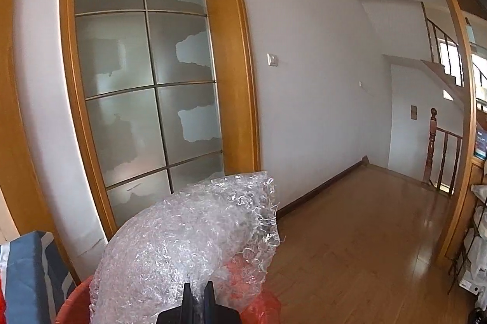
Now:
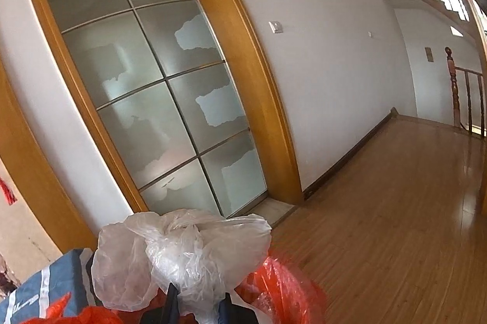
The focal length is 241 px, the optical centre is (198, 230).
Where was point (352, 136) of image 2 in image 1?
[319, 175]
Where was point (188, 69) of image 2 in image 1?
[179, 81]
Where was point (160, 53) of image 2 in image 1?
[157, 60]
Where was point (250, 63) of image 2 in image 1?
[238, 89]
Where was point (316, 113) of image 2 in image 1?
[289, 148]
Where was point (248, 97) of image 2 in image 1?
[228, 121]
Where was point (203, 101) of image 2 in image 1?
[184, 116]
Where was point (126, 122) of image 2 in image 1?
[107, 119]
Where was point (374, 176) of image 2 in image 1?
[333, 217]
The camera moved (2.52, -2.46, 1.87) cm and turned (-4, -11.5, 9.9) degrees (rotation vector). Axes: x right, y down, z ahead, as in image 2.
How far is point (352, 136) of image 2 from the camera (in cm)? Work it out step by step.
Match in image 1: (319, 175)
Lens distortion: too large to triangulate
Estimated depth ≈ 172.9 cm
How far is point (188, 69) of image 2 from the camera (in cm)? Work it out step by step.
Match in image 1: (179, 81)
Lens distortion: too large to triangulate
Estimated depth ≈ 117.2 cm
